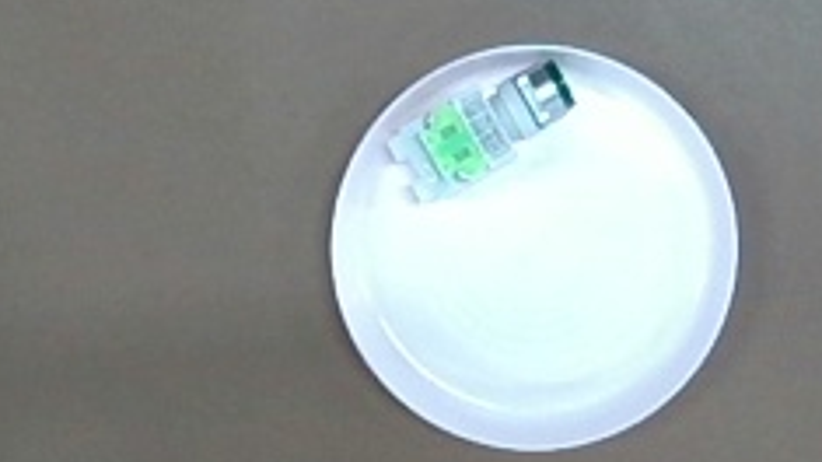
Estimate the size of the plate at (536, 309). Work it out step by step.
Real size: about 18.5 cm
Edges: (330, 248), (736, 248)
Size in pixels = 736 - 330 = 406 px
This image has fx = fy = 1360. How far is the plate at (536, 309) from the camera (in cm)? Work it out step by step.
Distance from the camera = focal length * real size / size in pixels = 1360 * 18.5 / 406 = 62.0 cm
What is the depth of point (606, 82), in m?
0.611
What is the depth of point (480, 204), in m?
0.627
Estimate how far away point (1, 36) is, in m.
0.618
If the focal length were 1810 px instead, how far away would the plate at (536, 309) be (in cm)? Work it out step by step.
Distance from the camera = focal length * real size / size in pixels = 1810 * 18.5 / 406 = 82.5 cm
